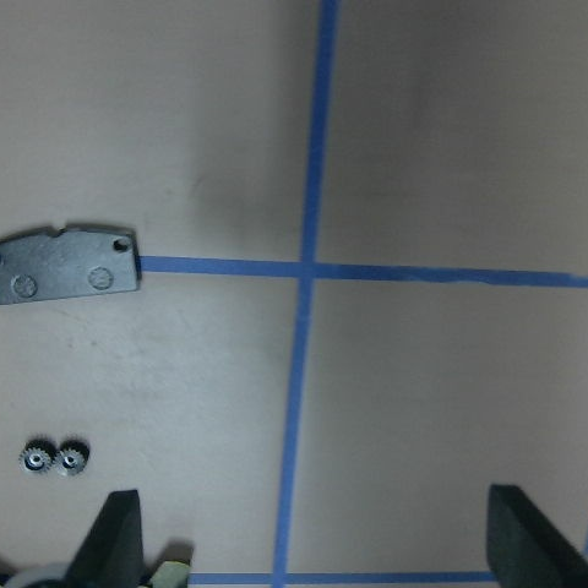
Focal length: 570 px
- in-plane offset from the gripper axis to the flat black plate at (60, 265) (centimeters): 15.0 left, 5.5 up
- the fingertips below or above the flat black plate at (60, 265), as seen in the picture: below
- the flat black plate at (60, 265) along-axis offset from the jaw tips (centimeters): 22.4
